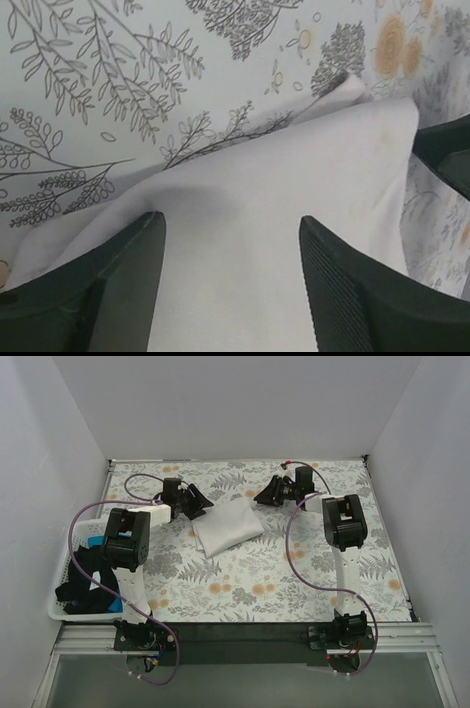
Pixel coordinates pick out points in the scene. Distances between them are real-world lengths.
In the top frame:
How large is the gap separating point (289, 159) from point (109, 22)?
0.315 ft

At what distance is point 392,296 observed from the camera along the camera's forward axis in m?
0.08

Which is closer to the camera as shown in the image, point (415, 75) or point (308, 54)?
point (308, 54)

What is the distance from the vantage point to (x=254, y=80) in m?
0.18

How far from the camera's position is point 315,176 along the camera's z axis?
0.20 m

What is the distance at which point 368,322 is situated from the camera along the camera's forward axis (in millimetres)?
78

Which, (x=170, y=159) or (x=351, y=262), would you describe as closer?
(x=351, y=262)

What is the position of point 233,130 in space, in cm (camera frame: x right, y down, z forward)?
(-0.1, -2.0, 18.2)

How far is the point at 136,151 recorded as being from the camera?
14.8cm

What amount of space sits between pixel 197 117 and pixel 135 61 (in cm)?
3.6

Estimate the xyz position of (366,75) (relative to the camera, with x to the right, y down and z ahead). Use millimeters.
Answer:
(81, -62, 258)

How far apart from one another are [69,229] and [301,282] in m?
0.13

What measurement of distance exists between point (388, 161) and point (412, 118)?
33 mm

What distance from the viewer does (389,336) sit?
0.221 ft

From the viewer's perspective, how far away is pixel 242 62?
17.5 cm

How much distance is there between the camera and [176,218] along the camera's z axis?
0.515ft

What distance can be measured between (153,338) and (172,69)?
10.1cm

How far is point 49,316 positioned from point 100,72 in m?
0.09

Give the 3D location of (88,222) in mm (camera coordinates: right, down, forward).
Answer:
(-47, 15, 135)

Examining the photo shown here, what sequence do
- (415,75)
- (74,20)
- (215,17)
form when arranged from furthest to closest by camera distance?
1. (415,75)
2. (215,17)
3. (74,20)

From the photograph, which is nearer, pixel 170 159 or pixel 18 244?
pixel 18 244

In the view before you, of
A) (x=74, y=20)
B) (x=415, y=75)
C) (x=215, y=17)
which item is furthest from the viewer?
(x=415, y=75)

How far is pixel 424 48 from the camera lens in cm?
31.3
